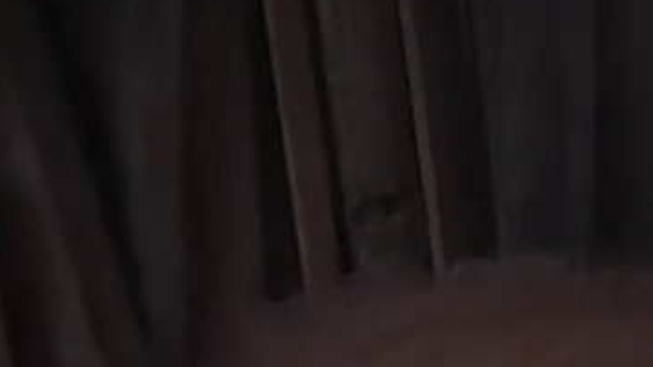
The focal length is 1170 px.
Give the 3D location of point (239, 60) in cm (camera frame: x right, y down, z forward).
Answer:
(-11.2, -16.0, 156.0)

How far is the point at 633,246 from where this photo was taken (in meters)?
1.609

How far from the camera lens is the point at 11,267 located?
4.589 feet

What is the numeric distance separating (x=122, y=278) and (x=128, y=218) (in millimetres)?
75

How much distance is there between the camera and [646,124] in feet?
5.274

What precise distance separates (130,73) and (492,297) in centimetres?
55.1

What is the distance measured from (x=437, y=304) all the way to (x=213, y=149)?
35.8 cm

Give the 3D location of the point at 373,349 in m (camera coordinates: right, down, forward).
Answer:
(0.062, 0.217, 1.515)

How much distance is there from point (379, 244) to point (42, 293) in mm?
458

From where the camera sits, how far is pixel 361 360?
1.504 metres

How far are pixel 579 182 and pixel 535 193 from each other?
63 millimetres

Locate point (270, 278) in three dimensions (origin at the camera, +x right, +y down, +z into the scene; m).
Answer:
(-0.074, 0.127, 1.567)

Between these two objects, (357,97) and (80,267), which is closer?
(80,267)

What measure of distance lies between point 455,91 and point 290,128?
23.3cm

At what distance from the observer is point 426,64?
1603 millimetres

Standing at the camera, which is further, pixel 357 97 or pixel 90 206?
pixel 357 97

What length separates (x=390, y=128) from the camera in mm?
1640

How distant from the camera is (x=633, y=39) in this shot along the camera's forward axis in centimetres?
159.5

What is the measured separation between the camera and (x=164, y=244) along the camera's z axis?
1506mm

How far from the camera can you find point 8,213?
54.91 inches

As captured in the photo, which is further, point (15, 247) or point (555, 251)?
point (555, 251)
